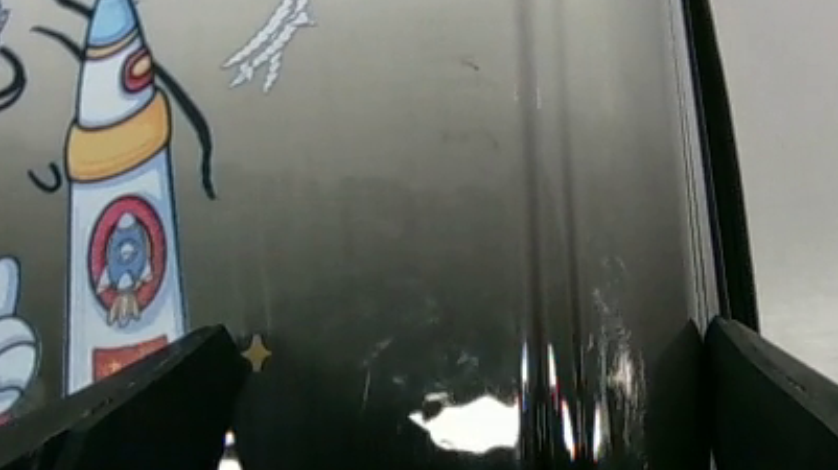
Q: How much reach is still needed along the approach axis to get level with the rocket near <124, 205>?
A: It's 25 millimeters.
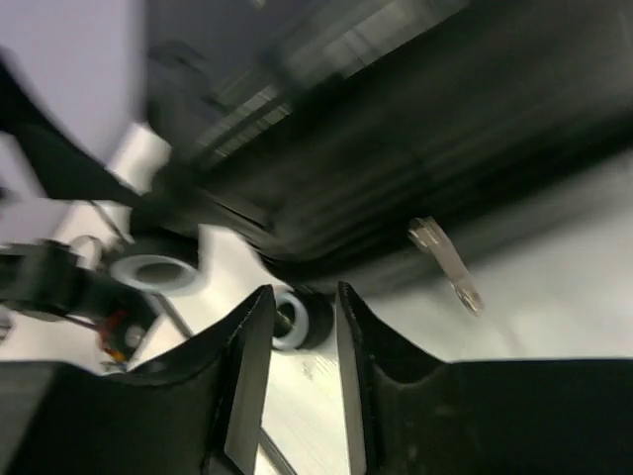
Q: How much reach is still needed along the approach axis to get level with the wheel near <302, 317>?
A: It's 75 millimeters.
